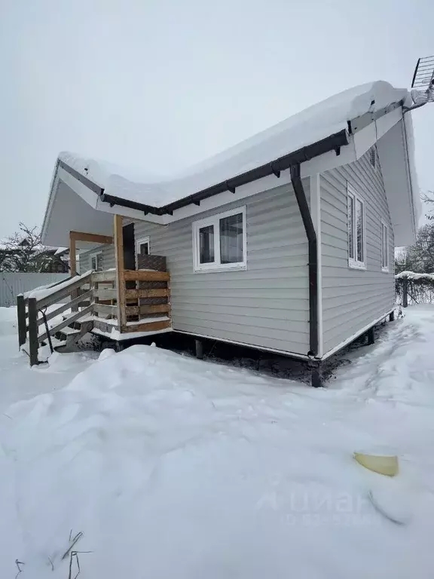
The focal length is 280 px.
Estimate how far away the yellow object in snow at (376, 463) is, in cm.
198.9
